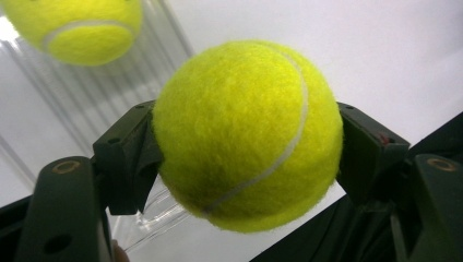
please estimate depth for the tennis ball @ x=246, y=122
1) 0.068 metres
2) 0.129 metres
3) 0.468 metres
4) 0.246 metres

1

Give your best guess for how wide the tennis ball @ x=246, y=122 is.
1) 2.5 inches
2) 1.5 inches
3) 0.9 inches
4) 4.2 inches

1

